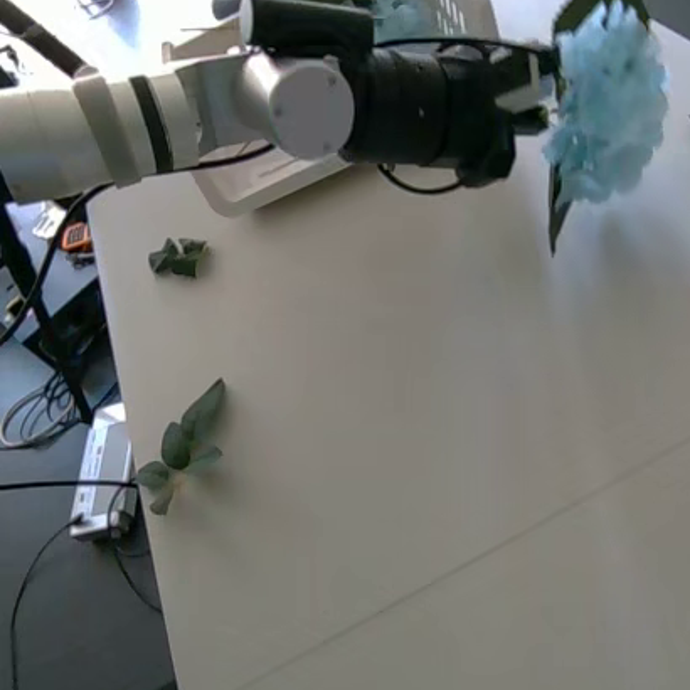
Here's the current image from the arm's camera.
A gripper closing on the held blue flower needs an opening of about 8.9 centimetres.
